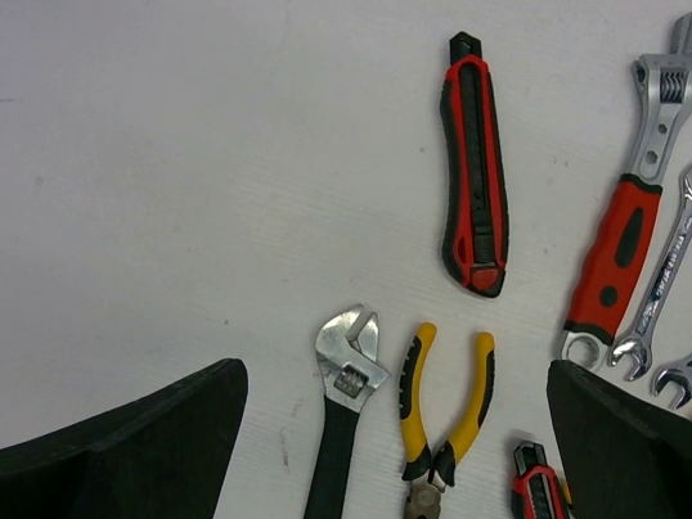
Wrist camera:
### Which way should I jog the tool to line it up with the red utility knife near (476, 243), left or right?
right

### Where along the depth axis is the red-handled adjustable wrench near (678, 80), counting from the camera, in m? Round it. Leave out the unit.
0.32

### left or right to line up w/ the red-handled adjustable wrench near (678, 80)?
right

### How far is the red utility knife near (476, 243) beyond where the jaws currently end, along the gripper axis, in m? Round it. Leave out the unit.
0.14

### How far past the fingertips, in the pointing direction, is the yellow-handled pliers near (430, 474), in m? Round it. Leave out the unit.
0.04

